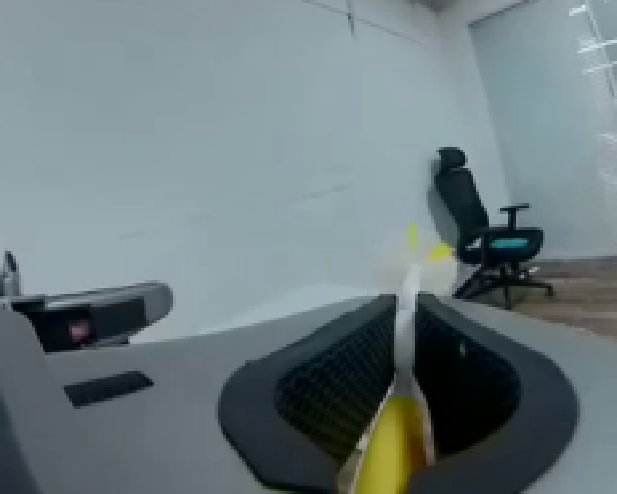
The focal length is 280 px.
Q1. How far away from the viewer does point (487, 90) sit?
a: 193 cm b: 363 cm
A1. a

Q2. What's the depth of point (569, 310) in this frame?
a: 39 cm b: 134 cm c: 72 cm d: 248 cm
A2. b

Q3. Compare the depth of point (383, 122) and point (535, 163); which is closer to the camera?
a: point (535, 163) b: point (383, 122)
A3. b

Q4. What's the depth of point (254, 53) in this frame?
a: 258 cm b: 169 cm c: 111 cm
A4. c

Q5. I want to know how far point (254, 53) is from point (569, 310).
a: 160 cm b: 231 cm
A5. b

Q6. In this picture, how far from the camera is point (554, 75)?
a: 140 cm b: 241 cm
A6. a

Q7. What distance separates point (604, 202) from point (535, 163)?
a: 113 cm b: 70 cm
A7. b

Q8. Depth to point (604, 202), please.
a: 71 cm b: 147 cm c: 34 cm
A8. b

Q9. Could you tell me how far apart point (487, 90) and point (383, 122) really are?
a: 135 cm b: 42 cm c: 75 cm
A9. a

